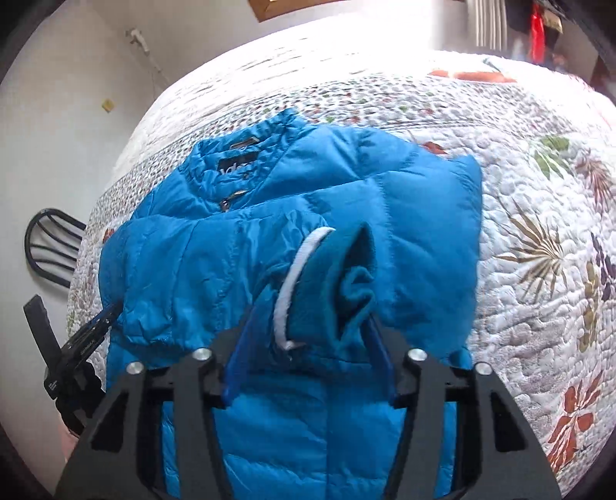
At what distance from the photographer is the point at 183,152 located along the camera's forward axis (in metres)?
0.385

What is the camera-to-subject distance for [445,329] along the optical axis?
4.89 inches

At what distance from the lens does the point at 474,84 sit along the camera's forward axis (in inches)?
10.02

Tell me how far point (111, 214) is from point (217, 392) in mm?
611

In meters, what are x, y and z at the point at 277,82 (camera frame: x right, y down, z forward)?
(-0.061, -0.341, 0.383)

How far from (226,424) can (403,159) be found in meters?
0.285

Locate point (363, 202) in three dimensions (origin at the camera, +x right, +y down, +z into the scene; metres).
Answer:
(0.044, -0.040, 0.179)

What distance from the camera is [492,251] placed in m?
0.161

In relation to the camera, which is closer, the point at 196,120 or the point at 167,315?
the point at 167,315

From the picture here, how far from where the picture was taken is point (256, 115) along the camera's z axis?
335mm

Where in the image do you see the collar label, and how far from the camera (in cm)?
(236,164), 28.9 cm

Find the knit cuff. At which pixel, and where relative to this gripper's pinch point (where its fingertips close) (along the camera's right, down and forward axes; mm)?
[339, 284], offset (14, -21, -15)

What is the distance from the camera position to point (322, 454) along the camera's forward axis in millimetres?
124

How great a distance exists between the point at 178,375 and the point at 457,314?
15.0 cm

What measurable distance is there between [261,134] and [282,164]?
8.7 cm

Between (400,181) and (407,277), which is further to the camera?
(400,181)

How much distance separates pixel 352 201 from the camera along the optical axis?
0.184 meters

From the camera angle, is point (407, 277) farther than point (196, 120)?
No

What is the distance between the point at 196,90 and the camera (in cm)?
56.1
